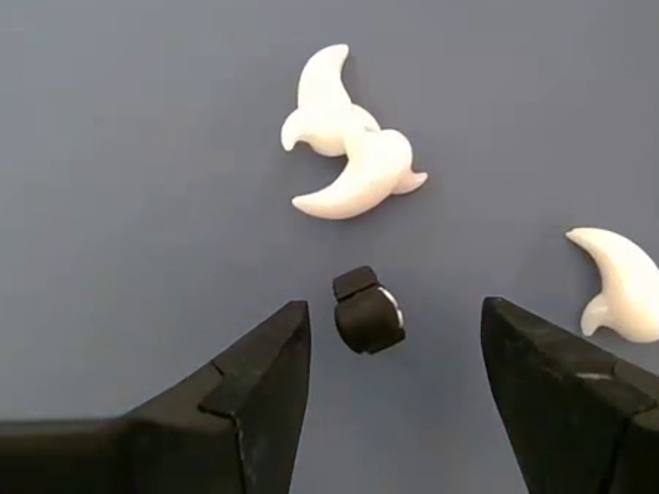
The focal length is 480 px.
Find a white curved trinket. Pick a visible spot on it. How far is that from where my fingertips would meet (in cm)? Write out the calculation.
Where the fingertips would meet: at (394, 330), depth ≈ 10.9 cm
White curved trinket: at (637, 306), depth ≈ 11.7 cm
Forward = object depth − fingertip depth = 11.7 − 10.9 = 0.8 cm
Right of the fingertips ≈ 6.1 cm
Down from the fingertips ≈ -0.5 cm
Distance = √(forward² + right² + down²) = √(0.8² + 6.1² + (-0.5)²) = 6.2 cm
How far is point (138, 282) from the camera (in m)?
0.126
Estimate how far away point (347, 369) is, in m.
0.125
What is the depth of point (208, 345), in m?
0.125
